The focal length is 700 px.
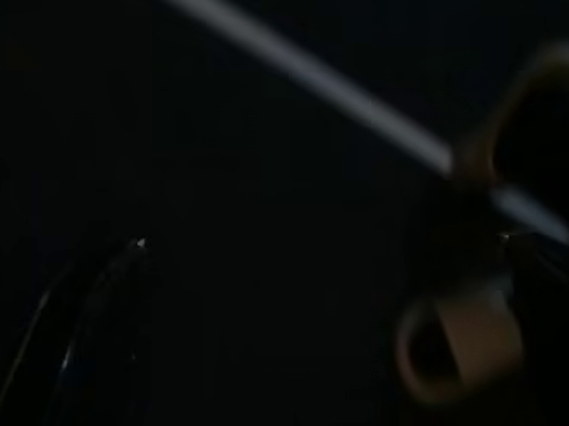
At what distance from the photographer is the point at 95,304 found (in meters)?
0.087

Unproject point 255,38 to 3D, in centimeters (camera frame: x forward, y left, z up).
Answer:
(67.0, 2.8, 17.1)

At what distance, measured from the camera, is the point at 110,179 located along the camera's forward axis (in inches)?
22.68

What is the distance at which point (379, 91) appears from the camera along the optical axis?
698mm

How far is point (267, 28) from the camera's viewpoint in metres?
0.677

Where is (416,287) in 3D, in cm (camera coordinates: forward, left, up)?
(63.9, -11.9, -6.6)

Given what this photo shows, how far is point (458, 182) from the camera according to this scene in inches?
27.09

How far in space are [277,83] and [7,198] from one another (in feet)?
0.879

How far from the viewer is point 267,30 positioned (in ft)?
2.223

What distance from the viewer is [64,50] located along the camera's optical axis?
1.981ft

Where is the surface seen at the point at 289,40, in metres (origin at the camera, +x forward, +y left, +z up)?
(0.680, -0.006, 0.172)

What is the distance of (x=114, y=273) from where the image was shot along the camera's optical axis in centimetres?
9.6

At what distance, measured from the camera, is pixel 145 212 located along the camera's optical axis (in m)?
0.578
